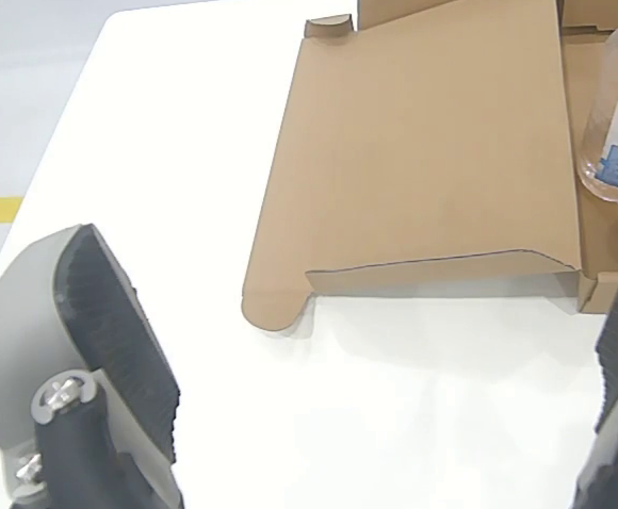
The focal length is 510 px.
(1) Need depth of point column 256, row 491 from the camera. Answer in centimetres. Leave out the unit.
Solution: 37.8
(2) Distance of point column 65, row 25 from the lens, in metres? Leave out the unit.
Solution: 2.178
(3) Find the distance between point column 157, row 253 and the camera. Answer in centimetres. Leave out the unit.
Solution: 49.6
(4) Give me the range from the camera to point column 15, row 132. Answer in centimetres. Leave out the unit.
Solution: 192.0
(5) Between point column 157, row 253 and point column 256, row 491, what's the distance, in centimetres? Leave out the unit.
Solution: 23.2
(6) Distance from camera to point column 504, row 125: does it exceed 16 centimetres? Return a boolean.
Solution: true
